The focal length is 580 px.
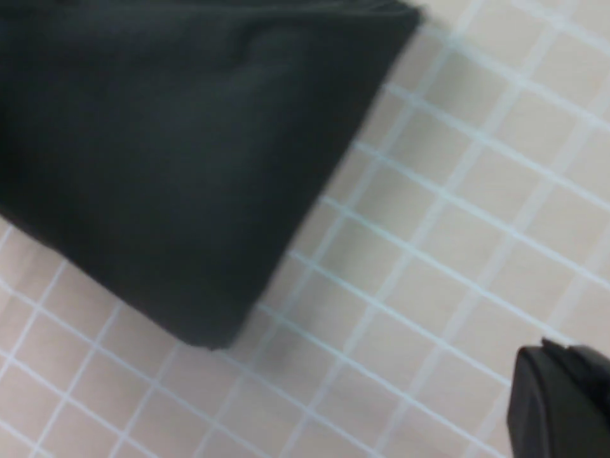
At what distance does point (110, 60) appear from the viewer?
0.36m

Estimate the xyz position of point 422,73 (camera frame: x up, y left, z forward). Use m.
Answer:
(0.092, -0.069, 0.338)

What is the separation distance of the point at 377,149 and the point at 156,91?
0.14 metres

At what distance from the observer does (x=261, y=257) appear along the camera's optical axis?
13.75 inches

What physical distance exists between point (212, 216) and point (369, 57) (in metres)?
0.13

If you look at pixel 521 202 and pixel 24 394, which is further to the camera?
pixel 24 394

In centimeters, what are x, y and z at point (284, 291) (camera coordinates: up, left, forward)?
(-3.8, 1.2, 35.6)

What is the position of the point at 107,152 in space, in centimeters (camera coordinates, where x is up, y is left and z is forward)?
(4.7, 12.1, 36.6)

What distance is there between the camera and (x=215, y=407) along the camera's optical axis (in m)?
0.36

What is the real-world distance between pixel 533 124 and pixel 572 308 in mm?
108

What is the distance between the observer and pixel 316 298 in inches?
13.85

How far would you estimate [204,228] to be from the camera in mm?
352

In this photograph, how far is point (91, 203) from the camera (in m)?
0.37

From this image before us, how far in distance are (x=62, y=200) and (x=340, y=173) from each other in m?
0.17

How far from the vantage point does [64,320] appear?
0.39 metres

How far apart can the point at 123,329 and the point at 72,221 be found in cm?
7.5

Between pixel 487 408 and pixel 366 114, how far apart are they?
0.616 feet

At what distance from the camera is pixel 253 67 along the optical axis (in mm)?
342

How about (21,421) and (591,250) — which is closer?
(591,250)

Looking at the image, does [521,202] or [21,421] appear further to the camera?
[21,421]

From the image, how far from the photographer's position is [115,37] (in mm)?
356
